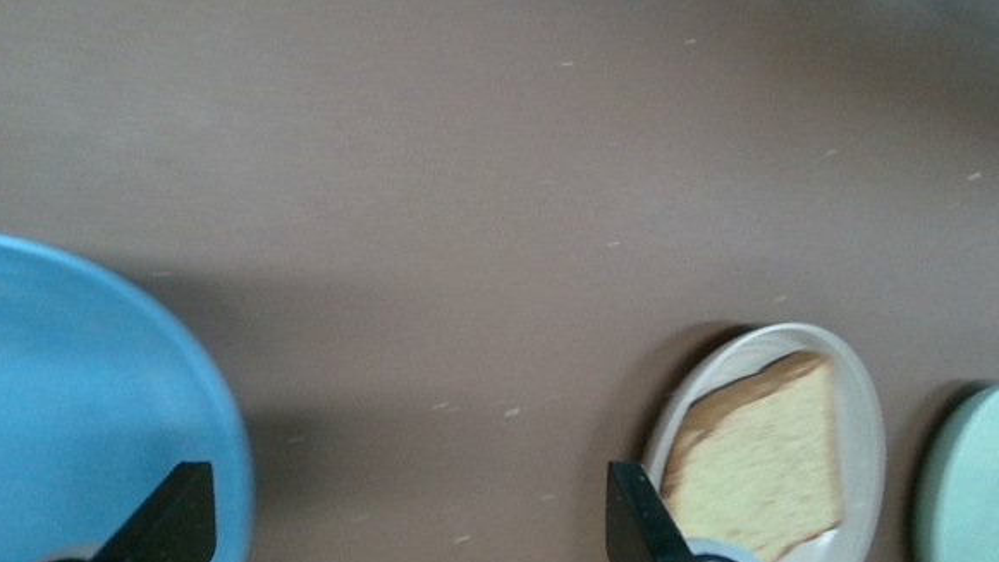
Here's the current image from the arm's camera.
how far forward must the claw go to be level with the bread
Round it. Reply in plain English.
Looks like 20 cm.
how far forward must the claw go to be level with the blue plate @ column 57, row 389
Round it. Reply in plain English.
Looks like 7 cm.
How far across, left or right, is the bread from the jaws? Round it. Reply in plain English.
For the bread: 18 cm right.
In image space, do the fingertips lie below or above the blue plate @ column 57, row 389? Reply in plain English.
In the frame, the fingertips are below the blue plate @ column 57, row 389.
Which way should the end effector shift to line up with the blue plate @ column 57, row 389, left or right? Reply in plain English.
Left!
